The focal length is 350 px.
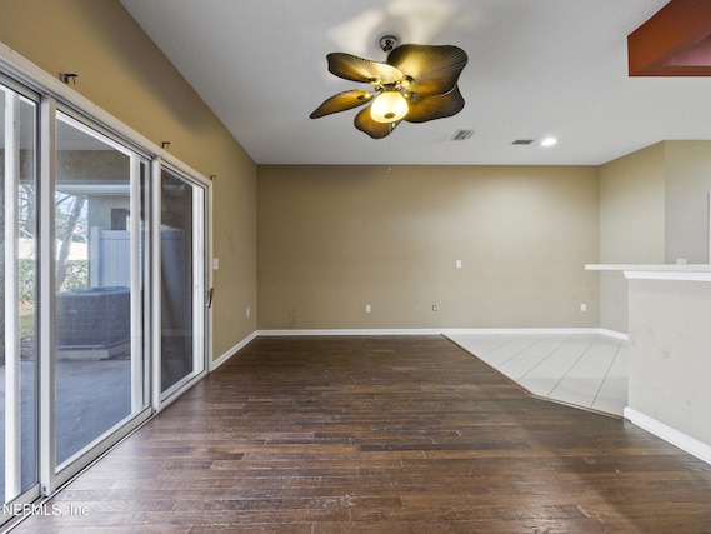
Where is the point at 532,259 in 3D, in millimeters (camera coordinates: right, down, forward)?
(2864, -119, 5601)

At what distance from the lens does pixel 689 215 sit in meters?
4.45

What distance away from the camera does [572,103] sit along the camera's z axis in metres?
3.43

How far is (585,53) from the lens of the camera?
261 centimetres

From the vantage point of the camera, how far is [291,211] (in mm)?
5471

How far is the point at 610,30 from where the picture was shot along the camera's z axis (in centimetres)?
237

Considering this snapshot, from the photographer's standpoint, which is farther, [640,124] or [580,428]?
[640,124]

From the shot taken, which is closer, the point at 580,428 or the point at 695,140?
the point at 580,428

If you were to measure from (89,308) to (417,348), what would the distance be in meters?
3.58

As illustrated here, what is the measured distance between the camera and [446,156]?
16.8 ft

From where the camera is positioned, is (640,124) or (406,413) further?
(640,124)

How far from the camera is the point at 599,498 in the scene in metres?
1.63

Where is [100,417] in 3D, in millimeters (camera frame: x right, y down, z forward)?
(-1582, 931, 2126)

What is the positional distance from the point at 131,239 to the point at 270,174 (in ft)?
11.0

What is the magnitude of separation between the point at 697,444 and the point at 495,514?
139cm

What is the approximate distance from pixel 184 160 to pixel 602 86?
376cm

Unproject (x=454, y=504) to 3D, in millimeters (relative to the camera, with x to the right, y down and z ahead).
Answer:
(449, 1081, 1574)

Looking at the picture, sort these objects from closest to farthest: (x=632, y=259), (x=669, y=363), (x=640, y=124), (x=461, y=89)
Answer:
(x=669, y=363) → (x=461, y=89) → (x=640, y=124) → (x=632, y=259)

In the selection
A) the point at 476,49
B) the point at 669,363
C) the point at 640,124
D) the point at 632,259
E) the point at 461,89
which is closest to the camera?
the point at 669,363

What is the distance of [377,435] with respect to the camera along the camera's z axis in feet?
7.18

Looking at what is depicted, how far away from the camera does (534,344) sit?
4.83 m

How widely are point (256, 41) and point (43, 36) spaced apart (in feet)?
4.19

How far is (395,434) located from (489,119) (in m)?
3.34
